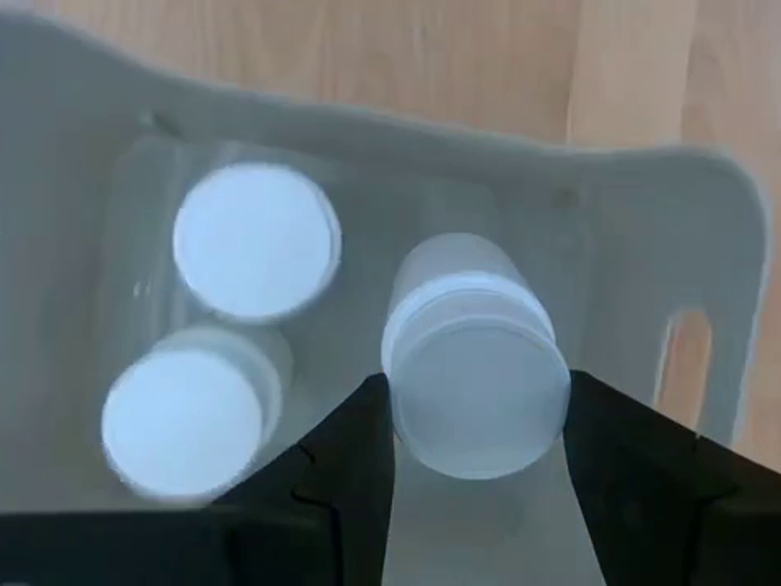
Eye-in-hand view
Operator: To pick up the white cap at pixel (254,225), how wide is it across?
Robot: 1.5 in.
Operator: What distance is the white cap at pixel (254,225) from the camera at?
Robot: 4.8 in.
